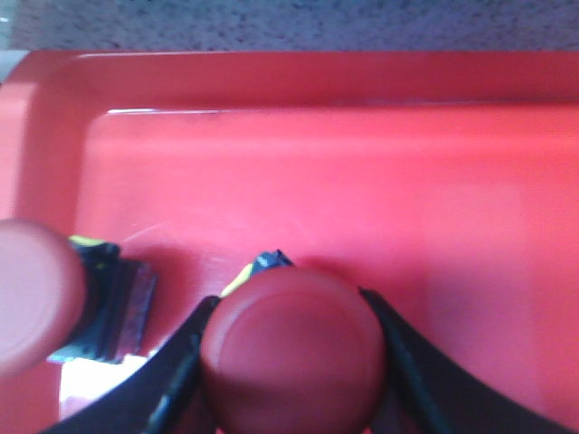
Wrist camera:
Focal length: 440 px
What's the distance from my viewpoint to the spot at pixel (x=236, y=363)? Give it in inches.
I'd say 3.3in.

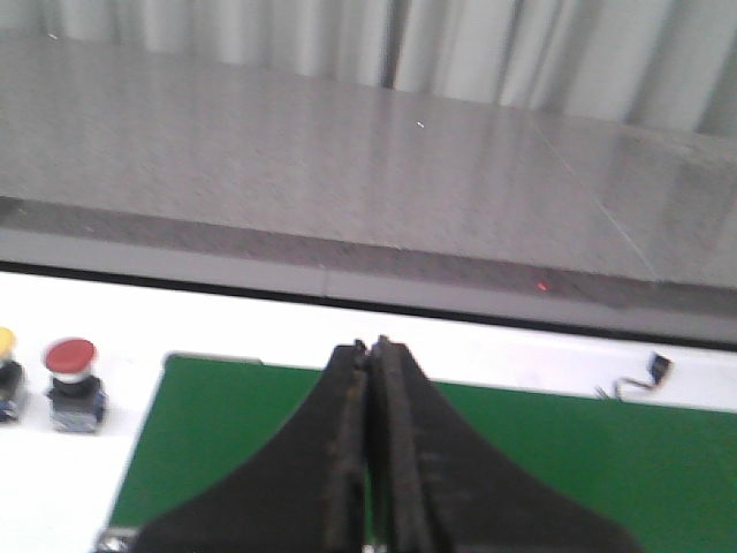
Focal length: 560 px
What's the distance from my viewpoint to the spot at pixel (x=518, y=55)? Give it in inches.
I'd say 46.8in.

